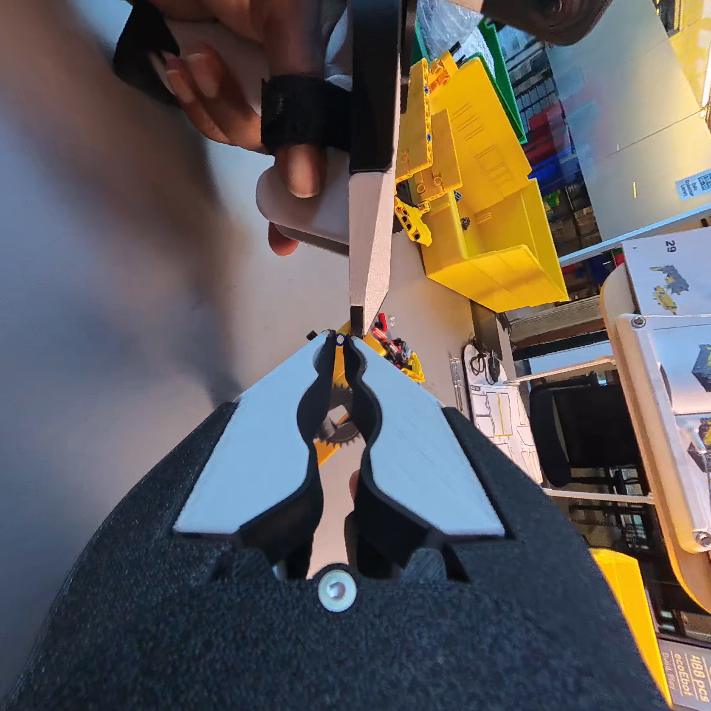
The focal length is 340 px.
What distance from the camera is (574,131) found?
406.3 cm

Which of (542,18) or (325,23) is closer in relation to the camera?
(325,23)

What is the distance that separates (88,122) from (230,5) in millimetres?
75

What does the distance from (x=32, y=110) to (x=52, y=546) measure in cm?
15.7

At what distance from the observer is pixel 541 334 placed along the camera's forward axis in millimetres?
2451

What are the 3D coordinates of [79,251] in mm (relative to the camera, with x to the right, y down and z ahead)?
(-106, -39, 128)

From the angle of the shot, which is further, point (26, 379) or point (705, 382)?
point (705, 382)

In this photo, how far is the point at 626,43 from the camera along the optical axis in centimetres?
388.4

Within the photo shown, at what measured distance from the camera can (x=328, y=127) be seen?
129mm

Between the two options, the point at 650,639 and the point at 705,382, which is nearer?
the point at 705,382

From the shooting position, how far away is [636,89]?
146.93 inches

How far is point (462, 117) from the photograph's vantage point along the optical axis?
42.7 cm

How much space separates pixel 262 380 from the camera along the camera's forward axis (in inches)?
4.02

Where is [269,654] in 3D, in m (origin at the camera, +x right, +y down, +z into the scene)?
(-0.011, 0.040, 0.043)

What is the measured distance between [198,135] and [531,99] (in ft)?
19.259

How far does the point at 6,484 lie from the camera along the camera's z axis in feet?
0.317

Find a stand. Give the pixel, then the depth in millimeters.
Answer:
(645, 404), 331 millimeters

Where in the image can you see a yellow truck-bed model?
[485,191]

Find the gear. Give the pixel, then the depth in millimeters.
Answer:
(337, 436), 146 millimeters

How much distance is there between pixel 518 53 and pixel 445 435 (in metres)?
6.521
